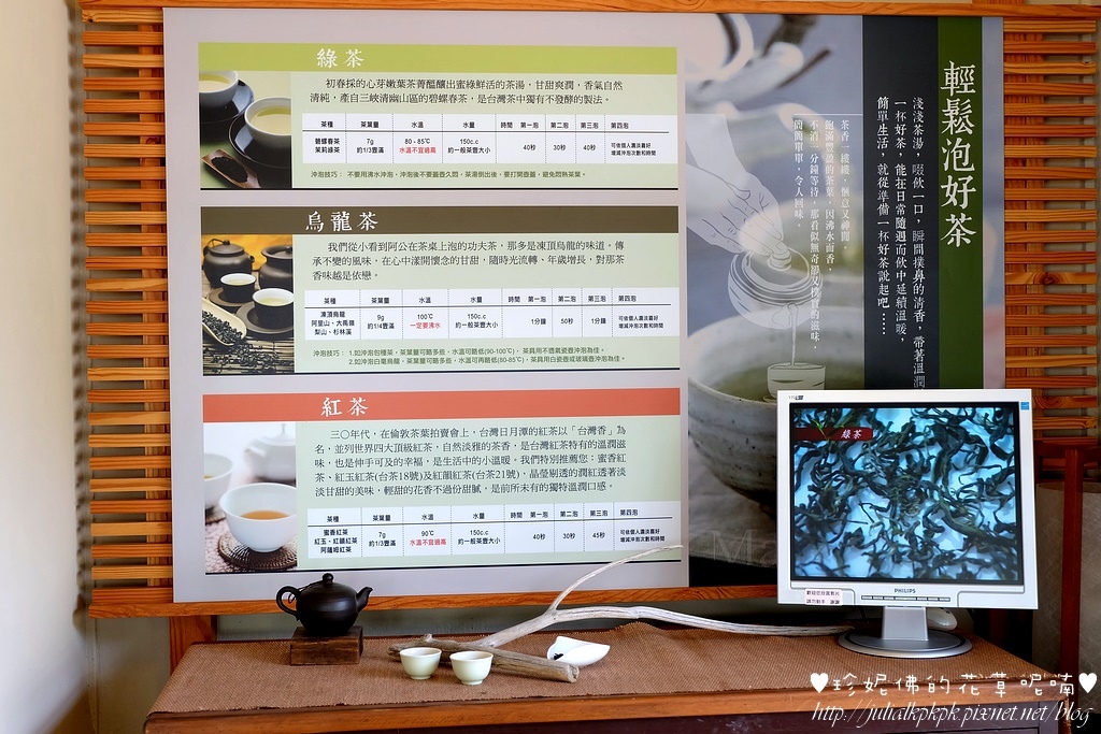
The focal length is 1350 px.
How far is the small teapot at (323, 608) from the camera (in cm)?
211.0
